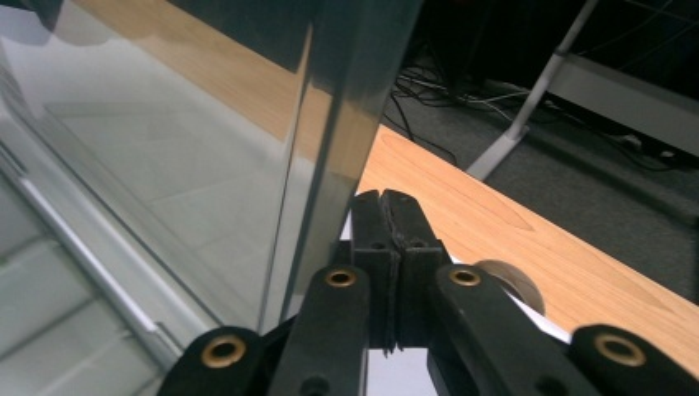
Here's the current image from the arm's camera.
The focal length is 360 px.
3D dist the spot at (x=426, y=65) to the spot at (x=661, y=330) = 72.5 inches
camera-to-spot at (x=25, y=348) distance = 5.6 inches
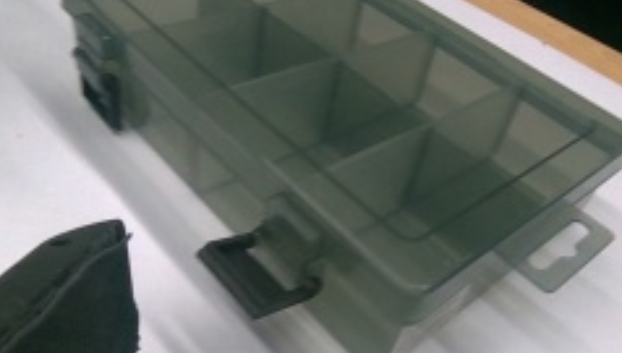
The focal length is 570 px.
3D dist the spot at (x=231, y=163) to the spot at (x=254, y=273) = 1.5 inches
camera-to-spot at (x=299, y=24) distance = 10.6 inches
